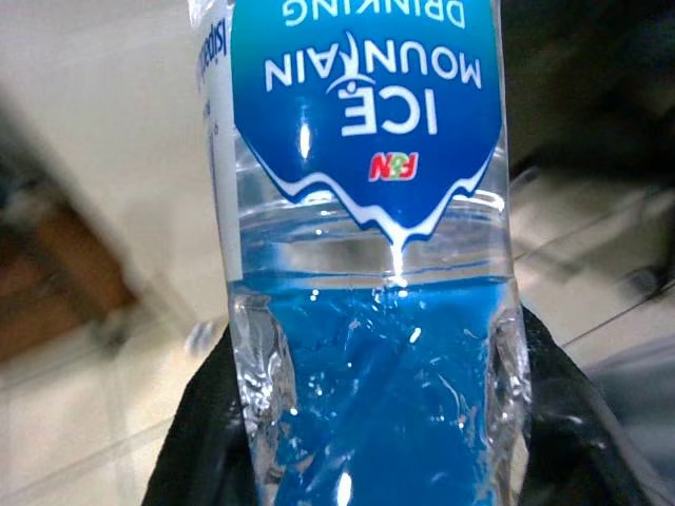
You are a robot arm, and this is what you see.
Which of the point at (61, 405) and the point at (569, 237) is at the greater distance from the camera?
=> The point at (569, 237)
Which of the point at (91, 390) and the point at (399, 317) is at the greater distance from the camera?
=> The point at (91, 390)
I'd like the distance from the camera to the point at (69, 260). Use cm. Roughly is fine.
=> 88 cm
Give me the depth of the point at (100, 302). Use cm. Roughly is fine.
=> 84 cm
